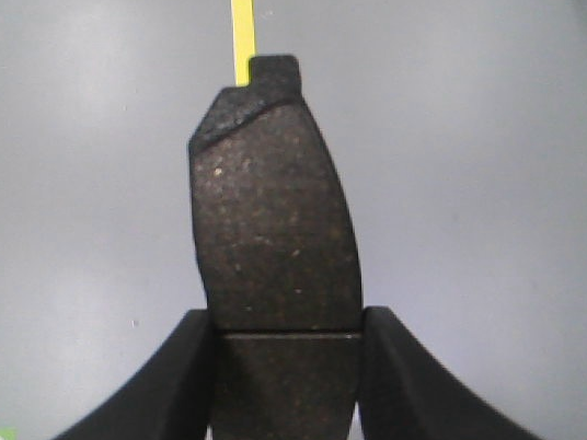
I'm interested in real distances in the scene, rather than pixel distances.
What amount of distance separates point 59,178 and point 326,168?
115.4cm

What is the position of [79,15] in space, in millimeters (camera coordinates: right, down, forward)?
(-520, -497, 1313)

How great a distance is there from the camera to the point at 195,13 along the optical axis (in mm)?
1351

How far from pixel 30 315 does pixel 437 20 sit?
1219 mm

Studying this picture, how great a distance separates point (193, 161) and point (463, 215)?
3.996ft

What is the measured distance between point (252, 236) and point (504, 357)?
116.4 centimetres

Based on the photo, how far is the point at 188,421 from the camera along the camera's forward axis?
0.308 ft

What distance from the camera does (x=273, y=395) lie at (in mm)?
124

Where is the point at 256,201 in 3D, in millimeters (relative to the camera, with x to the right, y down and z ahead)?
(-8, -4, 112)

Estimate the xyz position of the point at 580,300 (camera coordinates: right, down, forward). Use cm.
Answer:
(63.9, 17.9, 122.4)

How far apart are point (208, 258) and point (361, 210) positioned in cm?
112.1

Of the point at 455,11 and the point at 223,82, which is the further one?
the point at 455,11

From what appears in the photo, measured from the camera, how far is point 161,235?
1.12 metres

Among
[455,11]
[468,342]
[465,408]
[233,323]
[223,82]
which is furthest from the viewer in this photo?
[455,11]

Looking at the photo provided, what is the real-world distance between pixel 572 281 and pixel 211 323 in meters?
1.30

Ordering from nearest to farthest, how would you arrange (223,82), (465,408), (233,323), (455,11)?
1. (465,408)
2. (233,323)
3. (223,82)
4. (455,11)

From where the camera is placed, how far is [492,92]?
139.7cm

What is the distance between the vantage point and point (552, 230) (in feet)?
4.19

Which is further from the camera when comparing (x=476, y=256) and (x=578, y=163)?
(x=578, y=163)

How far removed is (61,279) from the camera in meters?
1.07

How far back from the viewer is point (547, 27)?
1.50m

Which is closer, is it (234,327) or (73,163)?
(234,327)

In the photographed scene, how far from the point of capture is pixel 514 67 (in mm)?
1436
